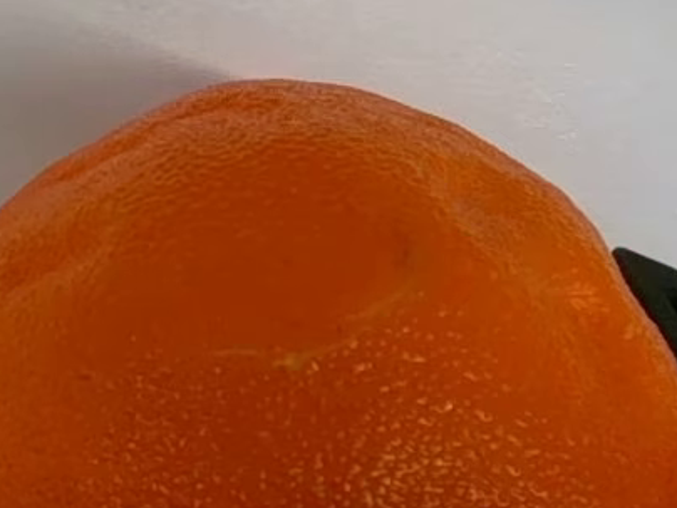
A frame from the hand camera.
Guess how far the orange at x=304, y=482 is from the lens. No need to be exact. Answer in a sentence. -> The depth of the orange at x=304, y=482 is 7 cm.
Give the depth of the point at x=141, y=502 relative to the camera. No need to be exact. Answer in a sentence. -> The camera sees the point at x=141, y=502 at a depth of 7 cm.
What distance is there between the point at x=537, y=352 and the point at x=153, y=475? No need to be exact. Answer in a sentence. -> The distance from the point at x=537, y=352 to the point at x=153, y=475 is 3 cm.
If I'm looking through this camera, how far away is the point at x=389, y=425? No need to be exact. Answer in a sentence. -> The point at x=389, y=425 sits 8 cm from the camera.
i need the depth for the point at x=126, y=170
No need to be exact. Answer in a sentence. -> The point at x=126, y=170 is at a depth of 9 cm.
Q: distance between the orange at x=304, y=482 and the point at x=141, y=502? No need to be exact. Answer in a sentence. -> distance from the orange at x=304, y=482 to the point at x=141, y=502 is roughly 1 cm
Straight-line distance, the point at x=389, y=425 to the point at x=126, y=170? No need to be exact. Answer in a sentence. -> A straight line from the point at x=389, y=425 to the point at x=126, y=170 would be 3 cm long.
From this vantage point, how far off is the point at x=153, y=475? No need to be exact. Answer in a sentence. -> The point at x=153, y=475 lies at roughly 7 cm from the camera.
